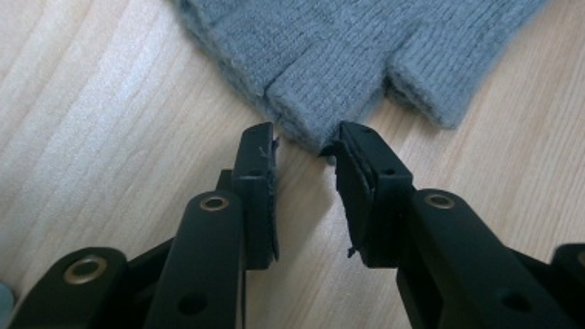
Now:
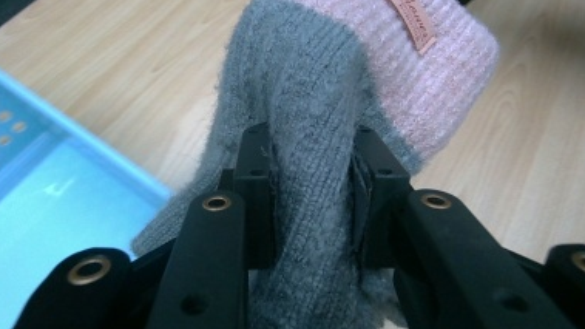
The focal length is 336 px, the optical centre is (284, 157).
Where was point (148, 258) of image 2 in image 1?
on the gripper
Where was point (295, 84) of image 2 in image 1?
moved
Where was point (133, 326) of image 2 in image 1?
on the gripper
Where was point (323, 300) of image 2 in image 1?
moved
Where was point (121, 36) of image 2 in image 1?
out of view
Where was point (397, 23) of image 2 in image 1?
out of view
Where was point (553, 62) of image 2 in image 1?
out of view
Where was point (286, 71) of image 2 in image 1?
moved
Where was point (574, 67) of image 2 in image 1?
out of view
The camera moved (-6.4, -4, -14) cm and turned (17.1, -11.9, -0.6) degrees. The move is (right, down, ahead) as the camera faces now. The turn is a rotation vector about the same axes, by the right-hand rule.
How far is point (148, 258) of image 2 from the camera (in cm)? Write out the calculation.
In image 1: it moves with the camera, so can't triangulate
Depth ≈ 6.9 cm
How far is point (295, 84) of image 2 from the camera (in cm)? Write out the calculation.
In image 1: it moved, so can't triangulate
Depth ≈ 9.1 cm
